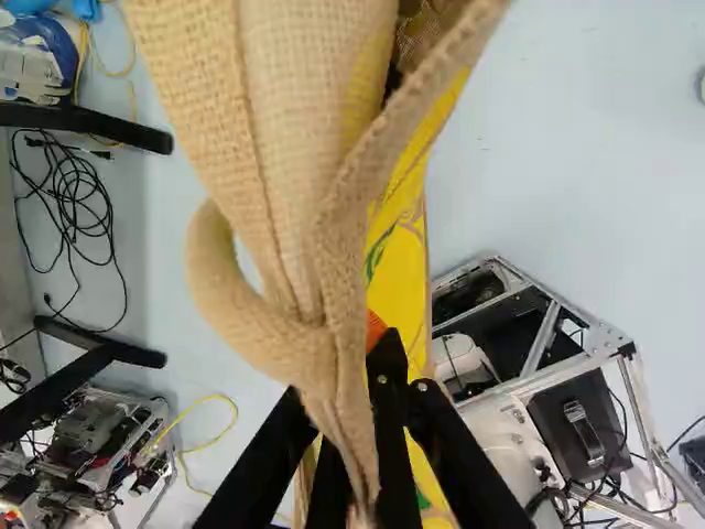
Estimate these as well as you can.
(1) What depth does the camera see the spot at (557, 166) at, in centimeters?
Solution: 80.7 cm
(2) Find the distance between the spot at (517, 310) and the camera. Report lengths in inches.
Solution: 24.2 in
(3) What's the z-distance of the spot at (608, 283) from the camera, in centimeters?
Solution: 91.9 cm
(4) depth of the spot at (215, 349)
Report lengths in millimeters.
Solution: 1120 mm
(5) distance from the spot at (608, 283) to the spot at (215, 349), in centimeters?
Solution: 154.5 cm
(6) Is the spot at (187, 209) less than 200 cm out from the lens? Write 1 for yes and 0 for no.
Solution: 1
